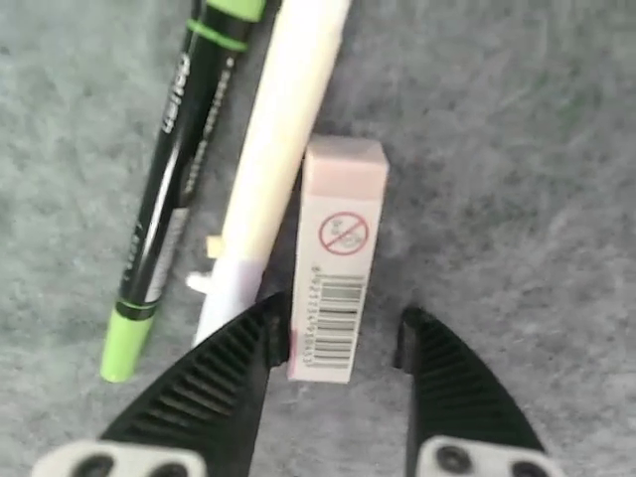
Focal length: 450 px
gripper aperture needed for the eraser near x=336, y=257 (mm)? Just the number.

16

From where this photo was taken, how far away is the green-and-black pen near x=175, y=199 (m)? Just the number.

0.098

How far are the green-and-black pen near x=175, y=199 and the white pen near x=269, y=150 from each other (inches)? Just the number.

1.0

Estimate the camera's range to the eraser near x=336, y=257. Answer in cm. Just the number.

9.2

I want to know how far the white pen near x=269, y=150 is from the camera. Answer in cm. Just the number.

9.1

